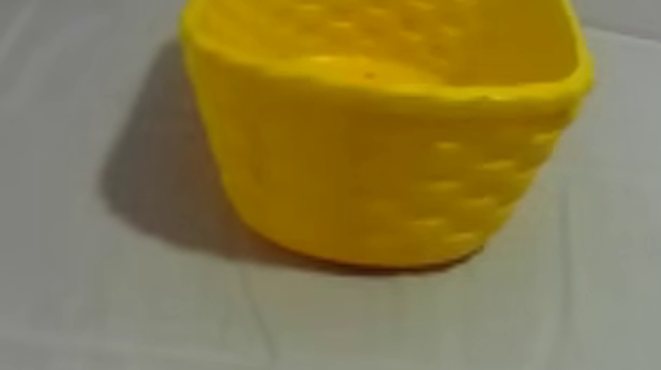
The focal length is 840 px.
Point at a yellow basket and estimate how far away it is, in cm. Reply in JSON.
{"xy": [459, 63], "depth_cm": 52.9}
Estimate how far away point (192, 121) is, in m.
0.482
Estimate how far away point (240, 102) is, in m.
0.333
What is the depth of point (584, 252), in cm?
46.5
